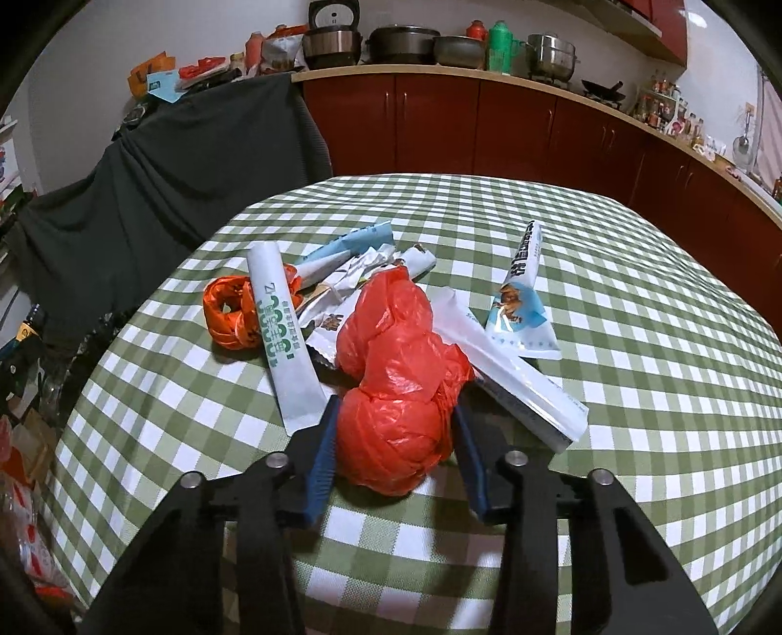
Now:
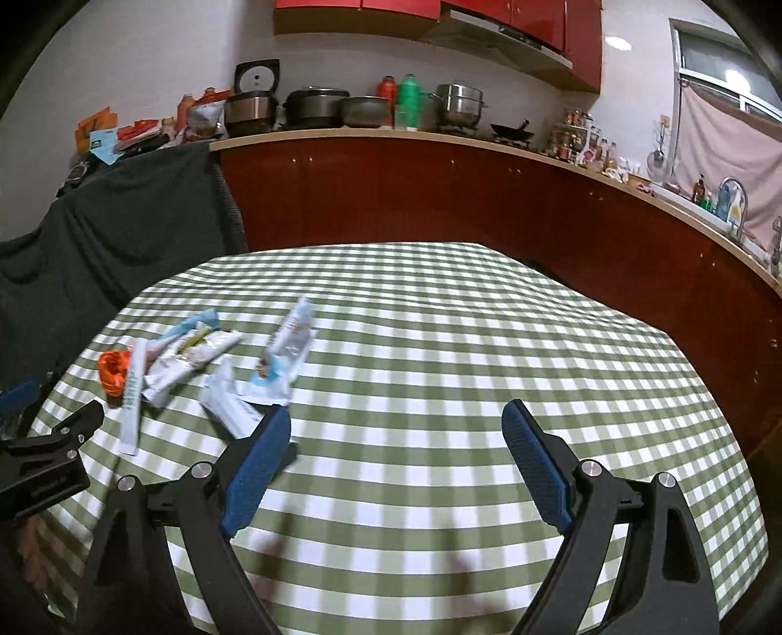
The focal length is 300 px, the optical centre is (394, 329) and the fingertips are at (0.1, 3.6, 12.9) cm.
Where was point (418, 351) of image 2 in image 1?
[630, 304]
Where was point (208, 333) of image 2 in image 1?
[396, 252]
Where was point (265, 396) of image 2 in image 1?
[525, 346]
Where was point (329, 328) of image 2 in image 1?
[543, 264]
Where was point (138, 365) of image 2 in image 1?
[284, 290]
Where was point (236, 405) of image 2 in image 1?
[515, 360]
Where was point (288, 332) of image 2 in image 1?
[535, 261]
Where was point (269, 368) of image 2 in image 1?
[523, 306]
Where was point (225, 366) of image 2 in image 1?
[456, 299]
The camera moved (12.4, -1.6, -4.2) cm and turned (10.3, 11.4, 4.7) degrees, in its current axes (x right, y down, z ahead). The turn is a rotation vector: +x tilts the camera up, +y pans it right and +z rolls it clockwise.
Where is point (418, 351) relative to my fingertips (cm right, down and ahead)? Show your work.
In image 1: (630, 304)
Lens distortion: too large to triangulate
Depth ≈ 25.8 cm
Right of the camera = (x − centre x) × depth ÷ focal length = (418 − 394) × 25.8 ÷ 300 = 2.1 cm
Down from the camera = (y − centre y) × depth ÷ focal length = (351 − 329) × 25.8 ÷ 300 = 1.9 cm
Offset = (right, down, depth) − fingertips = (2.1, 1.9, 25.8) − (0.1, 3.6, 12.9) = (2.0, -1.7, 12.9) cm
Is that point where the fingertips would close? no
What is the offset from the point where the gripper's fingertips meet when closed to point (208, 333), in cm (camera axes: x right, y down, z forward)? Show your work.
In image 1: (396, 252)
Lens distortion: too large to triangulate
Depth ≈ 23.3 cm
Right of the camera ≈ -16.8 cm
Down from the camera ≈ 0.4 cm
Offset = (right, down, depth) − fingertips = (-16.8, 0.4, 23.3) − (0.1, 3.6, 12.9) = (-16.9, -3.2, 10.4) cm
Is that point where the fingertips would close? no
